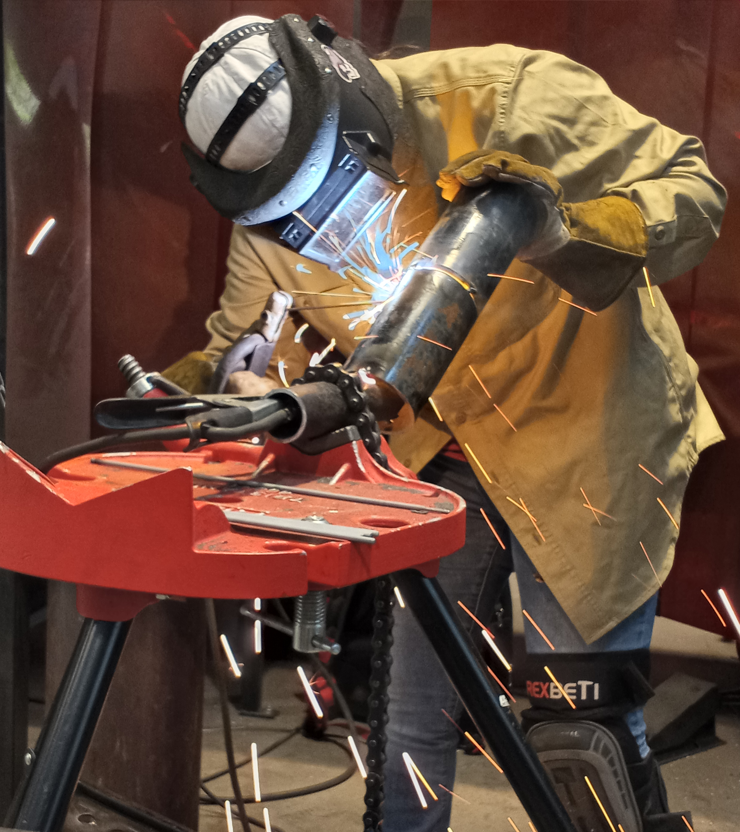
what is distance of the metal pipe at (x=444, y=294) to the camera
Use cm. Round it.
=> 143
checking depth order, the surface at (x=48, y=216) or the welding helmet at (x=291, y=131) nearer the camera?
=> welding helmet at (x=291, y=131)
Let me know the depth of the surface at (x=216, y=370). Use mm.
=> 1816
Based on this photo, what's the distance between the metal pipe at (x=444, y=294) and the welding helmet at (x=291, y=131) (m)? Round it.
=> 0.33
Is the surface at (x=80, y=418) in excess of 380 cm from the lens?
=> no
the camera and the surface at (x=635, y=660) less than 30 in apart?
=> no
